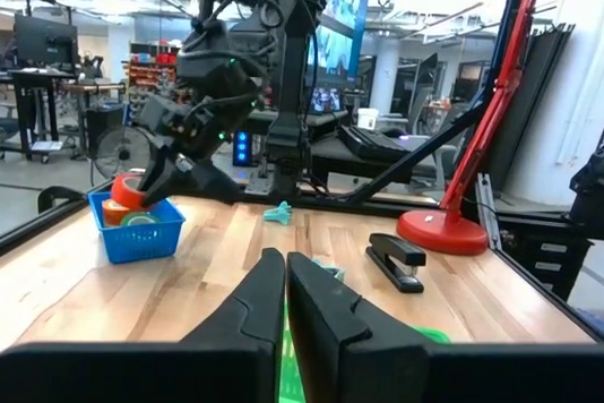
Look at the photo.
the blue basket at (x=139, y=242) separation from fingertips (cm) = 37.7
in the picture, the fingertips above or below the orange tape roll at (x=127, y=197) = below
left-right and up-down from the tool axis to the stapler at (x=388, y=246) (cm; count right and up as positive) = (17.1, -16.7)
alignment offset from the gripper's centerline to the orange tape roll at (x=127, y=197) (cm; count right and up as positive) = (-17.6, -10.3)
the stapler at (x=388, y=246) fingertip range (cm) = 41.9
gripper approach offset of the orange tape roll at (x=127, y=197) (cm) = 35.8
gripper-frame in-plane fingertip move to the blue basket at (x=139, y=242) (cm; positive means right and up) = (-15.1, -14.6)
